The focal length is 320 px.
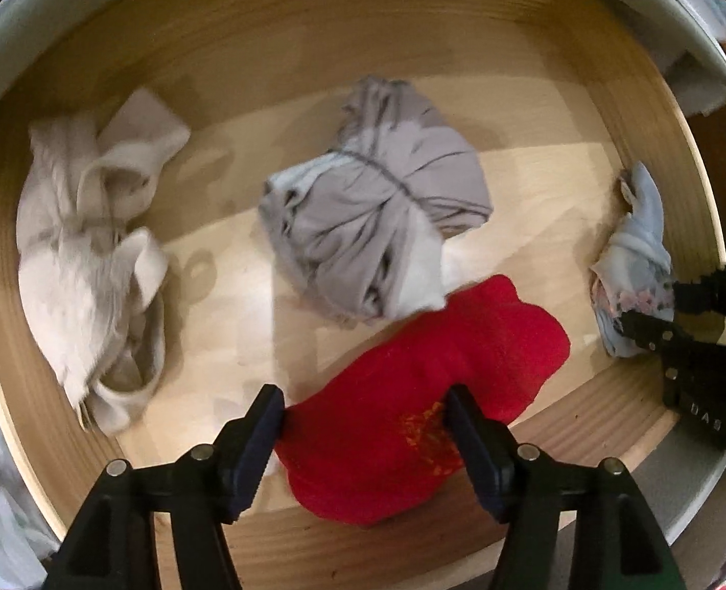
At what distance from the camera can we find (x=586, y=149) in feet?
0.51

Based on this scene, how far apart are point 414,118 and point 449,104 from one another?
6.2 cm

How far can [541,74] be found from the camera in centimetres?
15.2

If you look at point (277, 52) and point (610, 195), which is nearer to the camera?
point (277, 52)

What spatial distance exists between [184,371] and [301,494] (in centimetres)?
7.9

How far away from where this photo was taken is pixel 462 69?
0.14 meters

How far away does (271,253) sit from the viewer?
135 mm

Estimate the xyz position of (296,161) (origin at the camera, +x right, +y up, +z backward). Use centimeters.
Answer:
(-3.1, 6.3, -13.6)

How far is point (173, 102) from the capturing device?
0.13 metres

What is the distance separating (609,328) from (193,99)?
0.919 ft

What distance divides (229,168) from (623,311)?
229 mm

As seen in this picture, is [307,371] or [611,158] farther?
[611,158]

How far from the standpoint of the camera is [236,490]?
0.06 m

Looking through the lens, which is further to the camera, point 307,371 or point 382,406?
point 307,371

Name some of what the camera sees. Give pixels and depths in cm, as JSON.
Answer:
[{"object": "open wooden drawer", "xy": [409, 54], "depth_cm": 14.1}, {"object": "rolled red garment", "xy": [419, 402], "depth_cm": 10.3}]

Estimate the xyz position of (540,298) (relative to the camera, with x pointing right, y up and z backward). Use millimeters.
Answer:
(96, -2, -151)

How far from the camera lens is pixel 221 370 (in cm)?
13.2

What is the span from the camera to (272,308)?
0.14 metres
